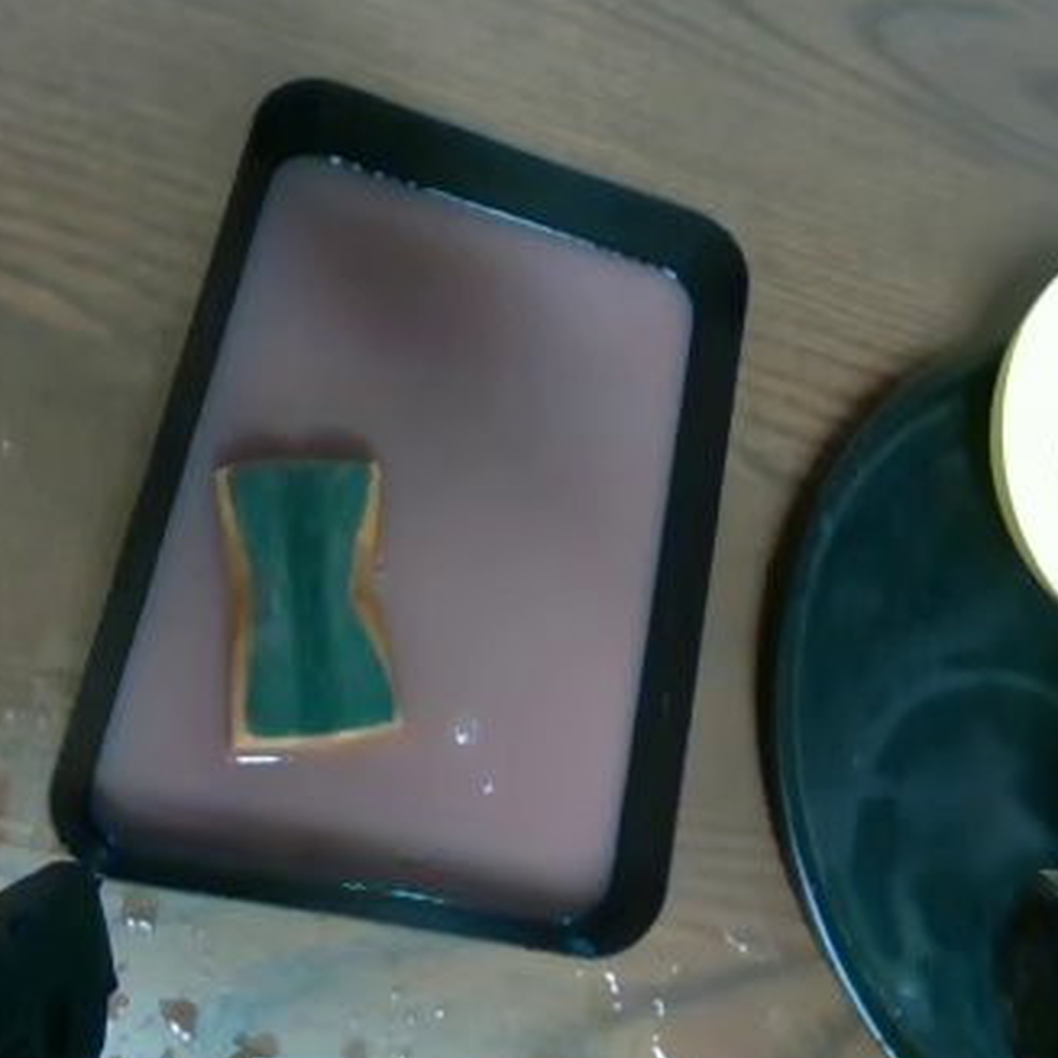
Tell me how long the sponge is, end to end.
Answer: approx. 3.5 inches
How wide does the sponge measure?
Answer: approx. 1.7 inches
